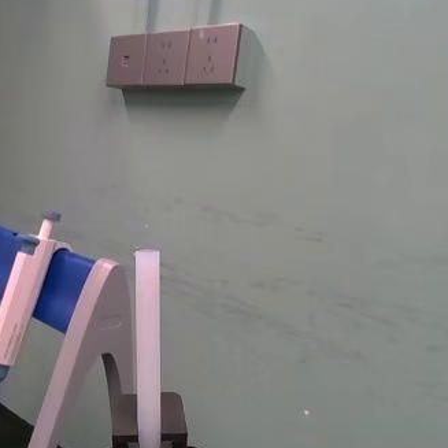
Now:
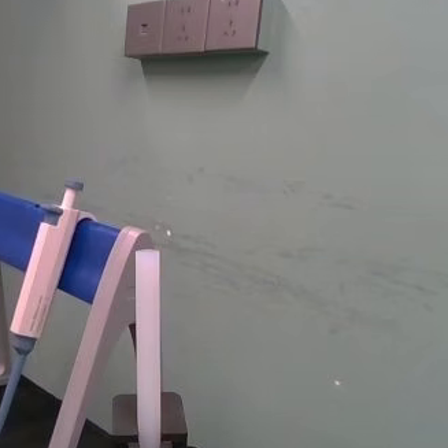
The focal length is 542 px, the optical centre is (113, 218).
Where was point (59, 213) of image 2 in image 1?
[36, 242]
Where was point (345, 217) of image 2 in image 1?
[316, 250]
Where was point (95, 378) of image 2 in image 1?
[66, 407]
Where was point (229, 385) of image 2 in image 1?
[201, 413]
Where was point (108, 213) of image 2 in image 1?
[87, 239]
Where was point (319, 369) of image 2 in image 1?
[289, 398]
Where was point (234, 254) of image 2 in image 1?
[209, 283]
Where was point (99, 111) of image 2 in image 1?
[80, 138]
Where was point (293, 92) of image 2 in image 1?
[268, 127]
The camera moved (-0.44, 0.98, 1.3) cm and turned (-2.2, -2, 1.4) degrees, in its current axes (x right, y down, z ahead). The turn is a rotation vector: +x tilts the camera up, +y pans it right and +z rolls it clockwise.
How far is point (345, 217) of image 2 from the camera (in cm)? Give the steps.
In image 1: (316, 250)
Lens distortion: small
Without the rotation = (316, 250) rotated by (2.2, 2, -1.4) degrees = (338, 224)
Shift in x = 338 - 345 = -7 px, too small to triangulate
Depth ≈ 69.0 cm
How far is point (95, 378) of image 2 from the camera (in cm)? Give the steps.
In image 1: (66, 407)
Lens distortion: small
Without the rotation = (66, 407) rotated by (2.2, 2, -1.4) degrees = (90, 384)
Shift in y = 384 - 378 = 6 px, too small to triangulate
Depth ≈ 44.4 cm
